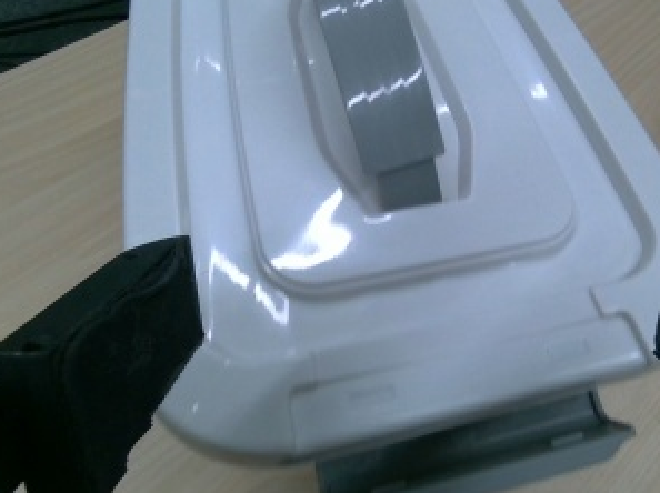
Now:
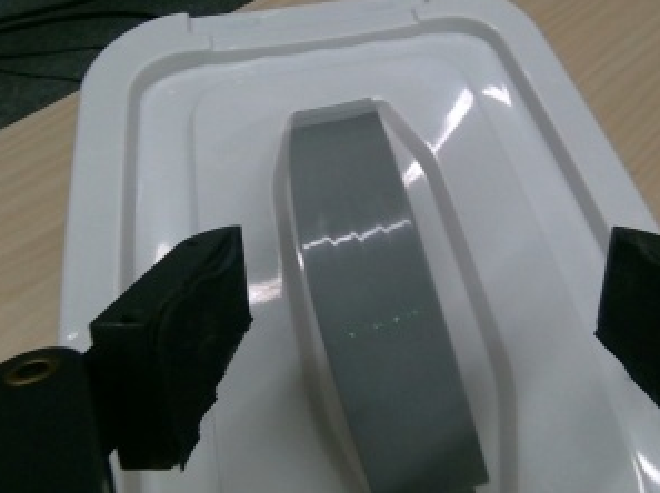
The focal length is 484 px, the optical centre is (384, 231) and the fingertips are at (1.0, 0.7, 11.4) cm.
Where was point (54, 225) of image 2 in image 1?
[102, 123]
